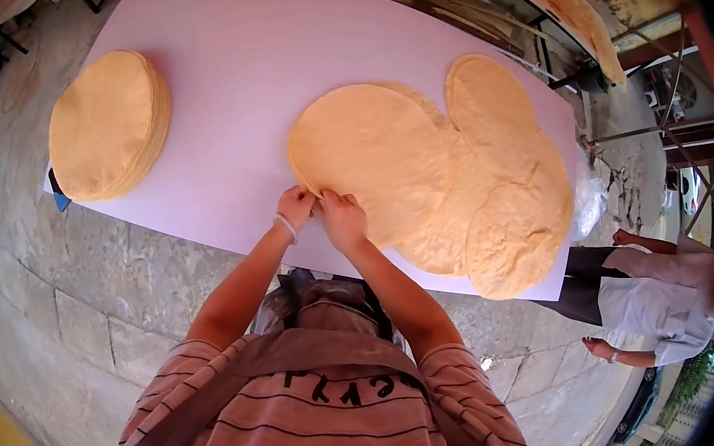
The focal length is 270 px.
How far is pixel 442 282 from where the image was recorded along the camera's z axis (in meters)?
0.63

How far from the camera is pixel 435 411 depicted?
0.683 ft

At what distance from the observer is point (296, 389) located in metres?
0.21

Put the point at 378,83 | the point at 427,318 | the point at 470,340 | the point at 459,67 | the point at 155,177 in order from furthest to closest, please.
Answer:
the point at 470,340, the point at 459,67, the point at 378,83, the point at 155,177, the point at 427,318

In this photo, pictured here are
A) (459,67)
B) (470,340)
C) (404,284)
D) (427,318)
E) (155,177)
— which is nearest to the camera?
(427,318)

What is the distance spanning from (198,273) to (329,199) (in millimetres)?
1008

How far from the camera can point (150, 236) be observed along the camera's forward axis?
1103mm

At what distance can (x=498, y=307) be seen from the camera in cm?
153.9

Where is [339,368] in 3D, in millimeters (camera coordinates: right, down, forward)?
(-16, 152, 254)

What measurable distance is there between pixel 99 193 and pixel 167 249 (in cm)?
88.8

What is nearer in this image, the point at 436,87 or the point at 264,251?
the point at 264,251

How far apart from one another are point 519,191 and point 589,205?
2.778 ft

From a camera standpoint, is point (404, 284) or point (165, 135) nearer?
point (404, 284)

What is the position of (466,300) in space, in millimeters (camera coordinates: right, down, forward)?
(699, 494, 1576)

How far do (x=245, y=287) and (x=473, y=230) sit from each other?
1.820 feet

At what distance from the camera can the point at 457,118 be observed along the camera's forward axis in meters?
0.64

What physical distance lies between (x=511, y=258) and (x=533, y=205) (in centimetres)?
17.3

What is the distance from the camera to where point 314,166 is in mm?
555

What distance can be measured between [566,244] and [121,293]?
2.12 meters

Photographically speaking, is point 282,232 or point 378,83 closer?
point 282,232

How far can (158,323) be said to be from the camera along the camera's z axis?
109.0 cm

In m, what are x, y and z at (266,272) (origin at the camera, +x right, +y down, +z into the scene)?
(-0.146, 0.082, 0.422)

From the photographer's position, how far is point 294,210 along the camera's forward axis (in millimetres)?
469
